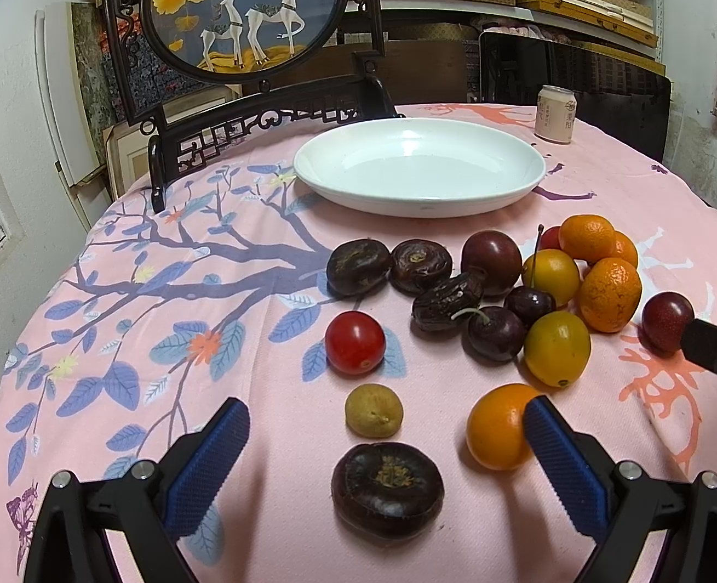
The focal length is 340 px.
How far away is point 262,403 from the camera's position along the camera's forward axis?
0.16m

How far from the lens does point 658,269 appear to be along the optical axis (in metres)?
0.20

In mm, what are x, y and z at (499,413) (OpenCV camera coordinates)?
(53, 46, 113)

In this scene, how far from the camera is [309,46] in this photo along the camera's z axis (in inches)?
15.85

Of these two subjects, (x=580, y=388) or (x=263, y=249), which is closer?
(x=580, y=388)

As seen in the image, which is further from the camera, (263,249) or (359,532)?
(263,249)

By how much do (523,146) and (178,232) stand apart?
386 mm

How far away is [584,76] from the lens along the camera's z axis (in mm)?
1433

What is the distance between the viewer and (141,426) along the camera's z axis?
153mm

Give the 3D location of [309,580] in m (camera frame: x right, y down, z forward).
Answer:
(-0.022, 0.113, 0.095)

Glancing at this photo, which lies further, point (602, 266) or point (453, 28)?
point (453, 28)

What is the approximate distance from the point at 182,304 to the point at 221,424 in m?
0.16

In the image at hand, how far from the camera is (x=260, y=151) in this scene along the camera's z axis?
46.0 cm

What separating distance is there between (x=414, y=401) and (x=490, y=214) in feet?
0.62

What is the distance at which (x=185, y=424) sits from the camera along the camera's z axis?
0.15 meters

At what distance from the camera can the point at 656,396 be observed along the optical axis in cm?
12.4

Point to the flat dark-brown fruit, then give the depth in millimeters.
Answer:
(388, 490), 101 millimeters

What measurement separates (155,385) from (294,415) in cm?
9.6
